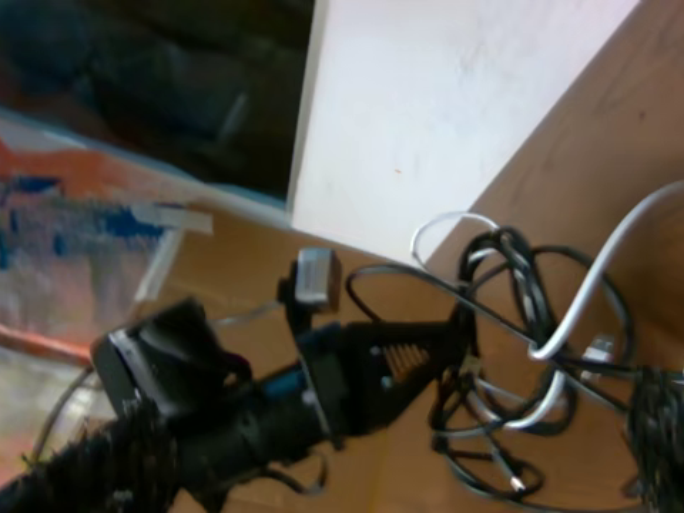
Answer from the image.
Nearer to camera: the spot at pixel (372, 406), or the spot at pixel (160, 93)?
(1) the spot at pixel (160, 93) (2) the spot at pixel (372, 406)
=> 2
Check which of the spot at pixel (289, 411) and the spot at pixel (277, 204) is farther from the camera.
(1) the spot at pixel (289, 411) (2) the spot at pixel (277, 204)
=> 2
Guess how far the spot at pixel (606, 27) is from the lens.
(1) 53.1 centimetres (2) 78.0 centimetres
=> 1
